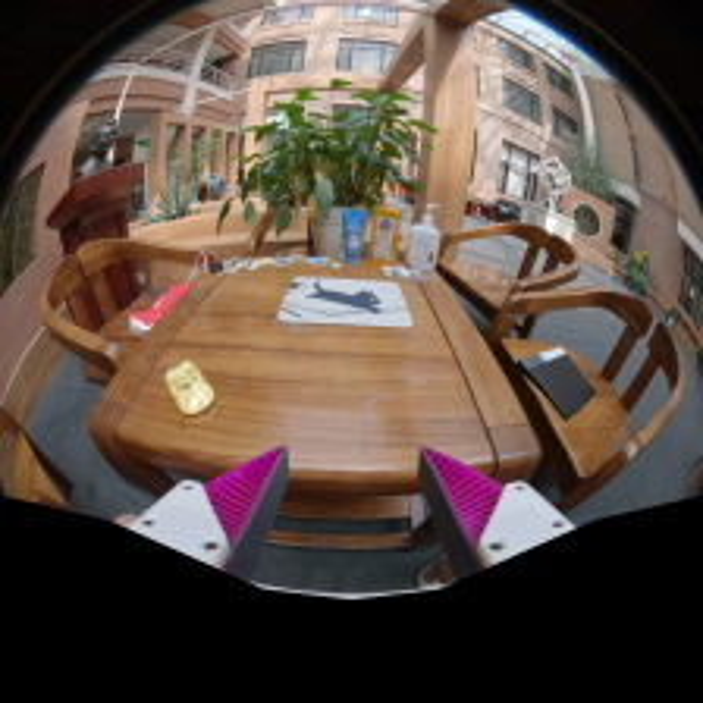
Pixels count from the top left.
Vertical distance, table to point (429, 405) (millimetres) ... 0
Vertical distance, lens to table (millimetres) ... 273
